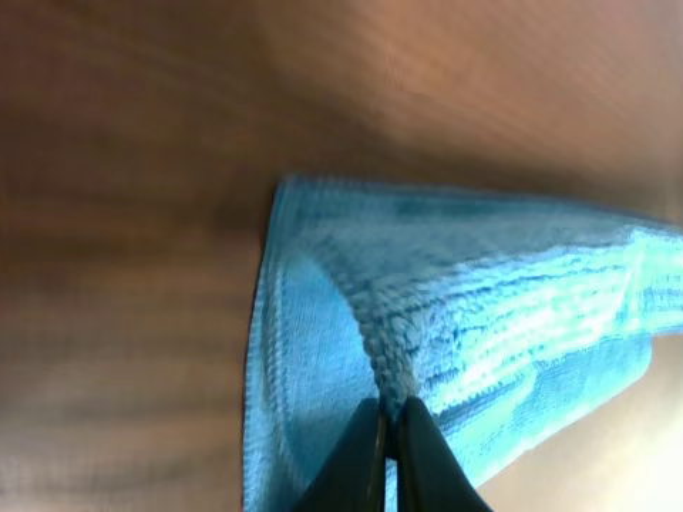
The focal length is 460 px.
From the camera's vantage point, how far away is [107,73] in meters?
0.10

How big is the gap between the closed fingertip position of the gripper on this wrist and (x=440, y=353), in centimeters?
3.0

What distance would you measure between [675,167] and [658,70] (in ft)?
0.32

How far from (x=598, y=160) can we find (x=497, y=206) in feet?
0.33

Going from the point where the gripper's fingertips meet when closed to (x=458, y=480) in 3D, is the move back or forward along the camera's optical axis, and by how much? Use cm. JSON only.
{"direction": "back", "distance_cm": 3.5}

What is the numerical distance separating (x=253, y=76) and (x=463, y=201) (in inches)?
3.60

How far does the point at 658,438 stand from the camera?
50.2 centimetres

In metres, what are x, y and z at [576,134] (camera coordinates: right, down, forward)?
(0.117, -0.061, 0.218)

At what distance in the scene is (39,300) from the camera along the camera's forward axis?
0.10 meters

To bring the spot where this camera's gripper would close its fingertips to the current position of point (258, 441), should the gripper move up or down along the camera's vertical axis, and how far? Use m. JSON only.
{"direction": "down", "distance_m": 0.021}

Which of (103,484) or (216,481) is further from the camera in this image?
(216,481)

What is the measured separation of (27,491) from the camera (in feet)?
0.35

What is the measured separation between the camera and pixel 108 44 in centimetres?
9.5

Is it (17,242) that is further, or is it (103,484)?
(103,484)

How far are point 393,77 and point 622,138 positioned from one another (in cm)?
18.7

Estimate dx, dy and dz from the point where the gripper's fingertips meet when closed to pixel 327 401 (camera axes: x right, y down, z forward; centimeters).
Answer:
(-1.3, 1.2, 5.1)

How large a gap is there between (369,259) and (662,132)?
0.931ft

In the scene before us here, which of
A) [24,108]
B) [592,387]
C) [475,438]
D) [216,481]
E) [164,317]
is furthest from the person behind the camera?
[592,387]

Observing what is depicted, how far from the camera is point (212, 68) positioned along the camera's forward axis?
0.11 meters

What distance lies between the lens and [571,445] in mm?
313

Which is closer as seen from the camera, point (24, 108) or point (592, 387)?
point (24, 108)

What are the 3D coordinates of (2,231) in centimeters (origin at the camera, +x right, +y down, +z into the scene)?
(-6.3, -0.5, 9.2)

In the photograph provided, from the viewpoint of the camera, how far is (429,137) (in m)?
0.15

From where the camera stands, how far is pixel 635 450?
0.44 metres

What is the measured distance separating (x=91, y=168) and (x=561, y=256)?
142mm

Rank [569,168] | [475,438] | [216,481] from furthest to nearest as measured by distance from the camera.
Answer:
[569,168] > [475,438] > [216,481]

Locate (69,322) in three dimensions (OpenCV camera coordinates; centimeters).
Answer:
(-5.7, 1.4, 10.2)
